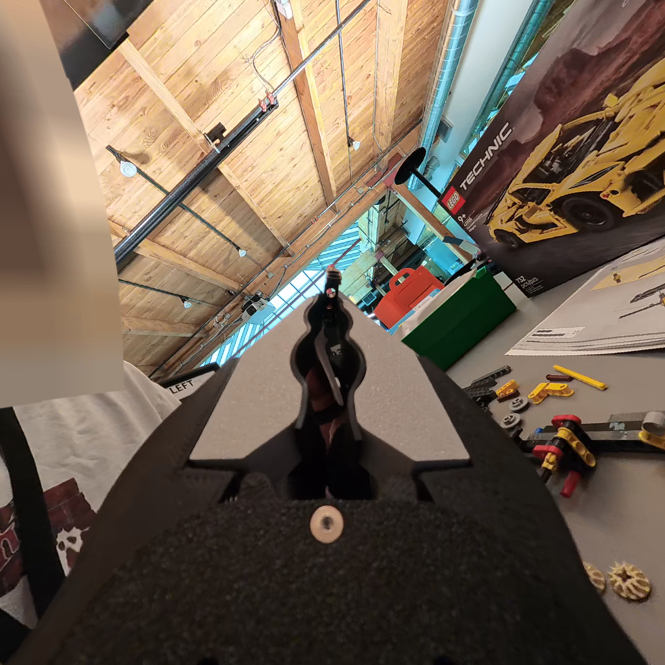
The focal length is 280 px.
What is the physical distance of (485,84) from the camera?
400.6 cm

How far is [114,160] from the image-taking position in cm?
242.7

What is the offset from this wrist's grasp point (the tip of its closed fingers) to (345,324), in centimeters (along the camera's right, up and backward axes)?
(0.6, -1.2, 2.8)

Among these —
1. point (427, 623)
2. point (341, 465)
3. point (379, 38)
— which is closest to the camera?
point (427, 623)

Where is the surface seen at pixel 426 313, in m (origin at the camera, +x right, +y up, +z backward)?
(0.187, 0.038, -0.552)

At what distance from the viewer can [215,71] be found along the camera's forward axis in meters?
2.419

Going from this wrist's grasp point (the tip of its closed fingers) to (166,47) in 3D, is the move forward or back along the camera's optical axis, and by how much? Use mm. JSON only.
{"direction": "forward", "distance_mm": 1935}

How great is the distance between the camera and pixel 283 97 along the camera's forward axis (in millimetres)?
3045

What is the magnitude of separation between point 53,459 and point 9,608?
0.336ft

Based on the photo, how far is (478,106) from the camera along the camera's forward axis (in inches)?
170.40

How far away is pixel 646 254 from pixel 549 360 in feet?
0.627

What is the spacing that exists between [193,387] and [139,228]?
2565mm

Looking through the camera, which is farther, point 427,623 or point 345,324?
point 345,324

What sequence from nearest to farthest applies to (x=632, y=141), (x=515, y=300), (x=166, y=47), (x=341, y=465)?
(x=341, y=465), (x=632, y=141), (x=515, y=300), (x=166, y=47)

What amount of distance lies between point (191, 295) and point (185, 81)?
10.021ft

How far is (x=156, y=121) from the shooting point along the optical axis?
2.409 metres

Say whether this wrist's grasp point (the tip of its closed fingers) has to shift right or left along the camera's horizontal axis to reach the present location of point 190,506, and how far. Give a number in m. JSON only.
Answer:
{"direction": "left", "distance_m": 0.028}

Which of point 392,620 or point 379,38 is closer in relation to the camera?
point 392,620

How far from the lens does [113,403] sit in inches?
12.17

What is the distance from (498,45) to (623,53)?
16.417ft

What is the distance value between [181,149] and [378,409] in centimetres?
355.8

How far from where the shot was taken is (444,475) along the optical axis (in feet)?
0.201

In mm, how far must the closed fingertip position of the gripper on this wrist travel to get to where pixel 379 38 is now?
4708

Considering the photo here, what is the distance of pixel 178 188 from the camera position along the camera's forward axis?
2572mm

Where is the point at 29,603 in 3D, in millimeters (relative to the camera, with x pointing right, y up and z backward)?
(-186, -166, -171)

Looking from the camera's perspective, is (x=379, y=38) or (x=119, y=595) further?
(x=379, y=38)

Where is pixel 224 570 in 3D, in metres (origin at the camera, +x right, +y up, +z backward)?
(-0.017, -0.038, -0.044)
